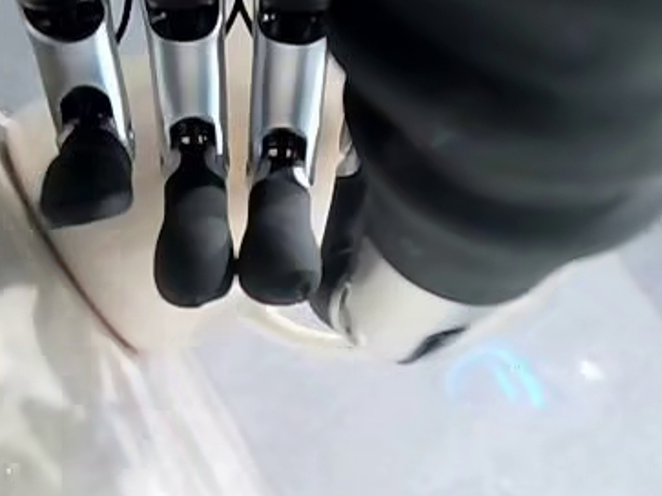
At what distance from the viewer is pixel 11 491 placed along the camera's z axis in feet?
0.29

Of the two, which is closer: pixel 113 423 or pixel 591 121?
pixel 591 121

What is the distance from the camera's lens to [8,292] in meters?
0.12

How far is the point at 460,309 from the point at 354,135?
31mm

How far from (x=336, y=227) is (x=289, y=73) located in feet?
0.12

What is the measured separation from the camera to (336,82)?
0.15m

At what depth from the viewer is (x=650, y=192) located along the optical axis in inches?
2.61

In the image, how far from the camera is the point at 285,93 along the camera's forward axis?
134 millimetres

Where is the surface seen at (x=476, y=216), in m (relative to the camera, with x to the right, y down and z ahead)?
(0.017, -0.004, 0.071)

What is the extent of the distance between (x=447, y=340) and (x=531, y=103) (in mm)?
62

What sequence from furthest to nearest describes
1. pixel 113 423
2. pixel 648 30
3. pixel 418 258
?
pixel 113 423 > pixel 418 258 > pixel 648 30

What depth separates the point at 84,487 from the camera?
0.11 metres

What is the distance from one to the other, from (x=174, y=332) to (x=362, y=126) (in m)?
0.17

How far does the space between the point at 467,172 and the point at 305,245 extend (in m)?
0.08

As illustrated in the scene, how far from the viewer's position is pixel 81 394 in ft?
0.43

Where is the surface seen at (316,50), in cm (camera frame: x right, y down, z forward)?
(-0.4, -4.5, 13.0)

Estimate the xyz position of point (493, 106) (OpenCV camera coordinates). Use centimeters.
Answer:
(1.6, -1.4, 6.0)

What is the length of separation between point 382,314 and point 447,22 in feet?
0.19

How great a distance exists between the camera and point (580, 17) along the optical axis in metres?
0.05

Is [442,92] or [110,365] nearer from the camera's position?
[442,92]

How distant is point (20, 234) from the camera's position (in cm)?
13.8

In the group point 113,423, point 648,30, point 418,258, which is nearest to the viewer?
point 648,30

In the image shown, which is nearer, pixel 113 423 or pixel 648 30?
pixel 648 30
